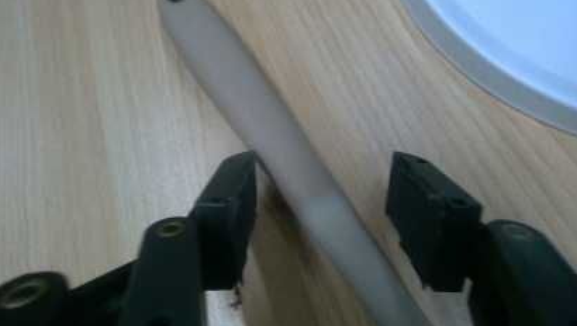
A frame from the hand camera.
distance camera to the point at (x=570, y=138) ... 0.11 m
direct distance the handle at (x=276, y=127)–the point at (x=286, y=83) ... 0.03 m
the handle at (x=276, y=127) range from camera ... 0.10 m
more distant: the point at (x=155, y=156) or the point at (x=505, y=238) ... The point at (x=155, y=156)
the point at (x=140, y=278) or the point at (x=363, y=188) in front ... The point at (x=140, y=278)
